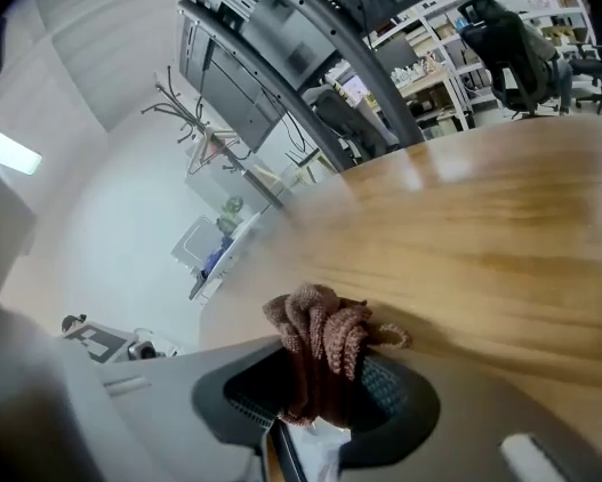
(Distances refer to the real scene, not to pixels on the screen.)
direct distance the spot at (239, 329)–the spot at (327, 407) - 10.4 in
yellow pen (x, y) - not in frame
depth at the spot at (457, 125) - 47.7 in
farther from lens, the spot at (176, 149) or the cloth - the spot at (176, 149)
